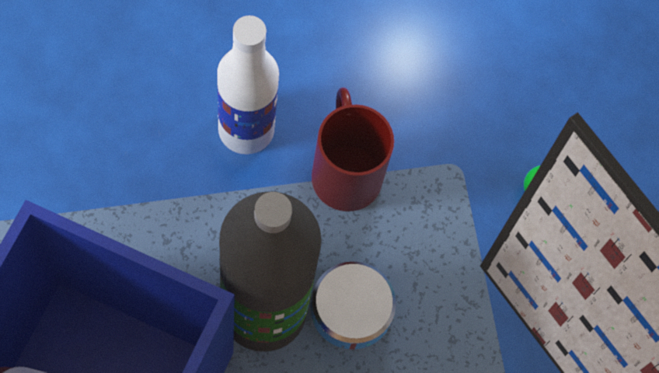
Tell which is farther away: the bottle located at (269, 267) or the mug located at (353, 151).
Probably the mug.
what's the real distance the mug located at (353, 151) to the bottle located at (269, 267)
~1.1ft
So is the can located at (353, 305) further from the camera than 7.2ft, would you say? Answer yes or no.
No.
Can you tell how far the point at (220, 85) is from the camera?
Roughly 4.3ft.
